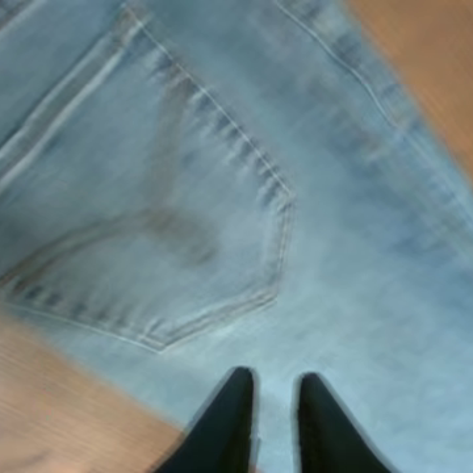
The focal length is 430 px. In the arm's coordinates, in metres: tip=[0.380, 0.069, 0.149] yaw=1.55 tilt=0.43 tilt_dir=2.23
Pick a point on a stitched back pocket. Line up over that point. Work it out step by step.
Stitched back pocket: pixel (160, 224)
Spot straight below the gripper: (186, 245)
Error right in the image ≈ -0.014 m
Error up in the image ≈ 0.013 m
Image right, in the arm's axes = (cos(yaw), sin(yaw)) = (cos(1.55), sin(1.55)) = (0.021, 1.000)
Image up, in the arm's axes = (-sin(yaw), cos(yaw)) = (-1.000, 0.021)
Move = error right × image right + error up × image up = -0.014 × (0.021, 1.000) + 0.013 × (-1.000, 0.021) = (-0.013, -0.014) m
Goal = tip + move = (0.380, 0.069) + (-0.013, -0.014) = (0.367, 0.055) m
Distance to move = √((-0.013)² + (-0.014)²) = 0.019 m
Lined up before the move (within 0.02 m)? 0.019 < 0.02, so yes
